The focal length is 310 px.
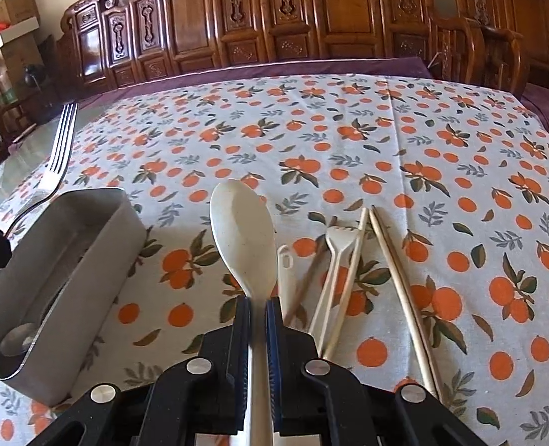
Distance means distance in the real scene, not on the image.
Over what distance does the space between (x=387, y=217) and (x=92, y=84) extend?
189.5cm

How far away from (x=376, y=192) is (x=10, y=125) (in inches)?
77.09

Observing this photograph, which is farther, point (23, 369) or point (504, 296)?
point (504, 296)

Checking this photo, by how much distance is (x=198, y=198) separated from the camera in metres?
0.328

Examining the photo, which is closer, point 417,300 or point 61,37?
point 417,300

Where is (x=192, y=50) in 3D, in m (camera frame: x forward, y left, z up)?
(1.241, 0.372, 0.814)

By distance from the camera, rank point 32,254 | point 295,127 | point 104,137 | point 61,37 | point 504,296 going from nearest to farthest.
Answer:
point 504,296, point 32,254, point 295,127, point 104,137, point 61,37

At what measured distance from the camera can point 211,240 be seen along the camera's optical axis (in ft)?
0.910

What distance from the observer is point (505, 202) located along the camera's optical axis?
0.256m

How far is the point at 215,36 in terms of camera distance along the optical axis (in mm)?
1181

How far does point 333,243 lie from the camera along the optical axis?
24.7 cm

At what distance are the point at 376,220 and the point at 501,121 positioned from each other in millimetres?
353

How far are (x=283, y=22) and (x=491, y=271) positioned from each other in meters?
1.238

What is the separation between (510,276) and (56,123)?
1.167 meters

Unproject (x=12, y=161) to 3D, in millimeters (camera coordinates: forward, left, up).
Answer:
(643, 761, 188)

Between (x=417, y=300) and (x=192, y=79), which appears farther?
(x=192, y=79)

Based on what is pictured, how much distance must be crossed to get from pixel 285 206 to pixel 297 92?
32.4cm

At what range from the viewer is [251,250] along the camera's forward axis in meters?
0.131

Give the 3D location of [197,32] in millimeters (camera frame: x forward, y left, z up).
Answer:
(1191, 342, 883)

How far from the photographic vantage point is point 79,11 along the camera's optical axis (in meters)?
1.227

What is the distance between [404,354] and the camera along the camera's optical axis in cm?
17.4

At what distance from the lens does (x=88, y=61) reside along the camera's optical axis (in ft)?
4.647

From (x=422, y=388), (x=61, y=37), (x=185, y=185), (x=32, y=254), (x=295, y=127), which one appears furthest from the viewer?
(x=61, y=37)
